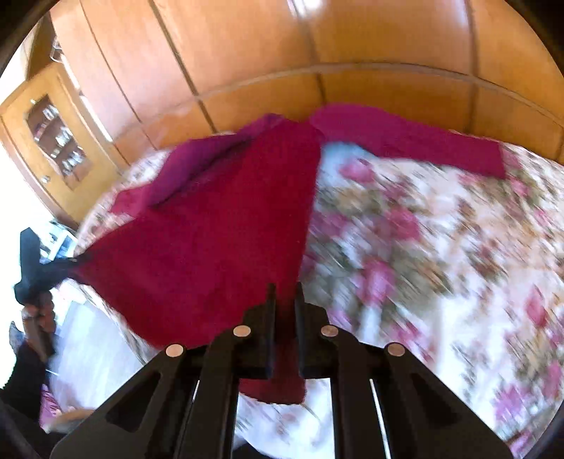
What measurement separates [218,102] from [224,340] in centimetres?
73.2

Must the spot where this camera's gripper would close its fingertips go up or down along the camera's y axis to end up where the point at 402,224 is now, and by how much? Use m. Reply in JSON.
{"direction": "up", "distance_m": 0.054}

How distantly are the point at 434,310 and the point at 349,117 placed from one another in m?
0.358

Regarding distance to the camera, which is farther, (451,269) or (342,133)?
(342,133)

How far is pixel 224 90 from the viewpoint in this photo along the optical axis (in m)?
0.546

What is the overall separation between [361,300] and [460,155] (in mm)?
328

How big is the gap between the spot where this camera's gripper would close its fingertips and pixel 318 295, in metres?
0.102

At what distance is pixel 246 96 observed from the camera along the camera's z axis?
551 millimetres

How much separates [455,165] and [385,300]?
282 millimetres

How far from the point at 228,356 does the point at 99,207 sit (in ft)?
2.626

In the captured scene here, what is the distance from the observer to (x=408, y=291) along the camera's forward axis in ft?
0.634

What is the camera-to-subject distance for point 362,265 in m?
0.227

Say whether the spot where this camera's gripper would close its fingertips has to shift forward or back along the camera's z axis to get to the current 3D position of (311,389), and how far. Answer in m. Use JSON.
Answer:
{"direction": "forward", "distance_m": 0.035}

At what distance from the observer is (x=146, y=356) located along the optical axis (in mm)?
219

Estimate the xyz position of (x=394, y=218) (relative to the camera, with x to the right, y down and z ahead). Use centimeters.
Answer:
(14.1, -2.6, 24.9)

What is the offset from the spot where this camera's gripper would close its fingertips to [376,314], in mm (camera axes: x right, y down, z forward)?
(91, 38, 62)

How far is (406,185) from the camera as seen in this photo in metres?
0.275

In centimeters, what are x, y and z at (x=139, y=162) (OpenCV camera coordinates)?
(-55.0, -29.5, 67.1)

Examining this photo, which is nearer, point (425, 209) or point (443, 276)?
point (443, 276)

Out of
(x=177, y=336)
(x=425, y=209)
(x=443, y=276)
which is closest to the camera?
(x=177, y=336)

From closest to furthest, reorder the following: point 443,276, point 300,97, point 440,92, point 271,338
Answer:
point 271,338
point 443,276
point 440,92
point 300,97

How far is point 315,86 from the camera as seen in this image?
468 millimetres

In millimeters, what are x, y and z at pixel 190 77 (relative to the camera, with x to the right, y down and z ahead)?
(-299, -526, 521)

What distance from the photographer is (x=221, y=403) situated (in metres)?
0.044

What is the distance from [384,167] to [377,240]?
14.5cm

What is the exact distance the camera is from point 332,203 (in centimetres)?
29.2

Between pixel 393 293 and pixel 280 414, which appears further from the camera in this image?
pixel 393 293
